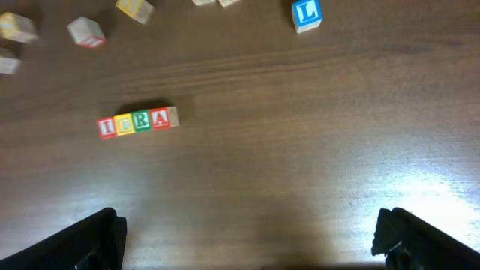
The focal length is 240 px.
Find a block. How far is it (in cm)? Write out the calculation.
Position in the image: (307, 15)
Edges: (293, 18), (321, 11)
Apparent span = √((321 − 293)² + (18 − 11)²) = 29 px
Actual span ≈ 3.4 cm
Distance from the camera = focal length × actual span / apparent span = 240 × 3.4 / 29 = 28.1 cm
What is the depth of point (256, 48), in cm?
34.9
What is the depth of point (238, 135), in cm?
37.1
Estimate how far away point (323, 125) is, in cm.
34.8
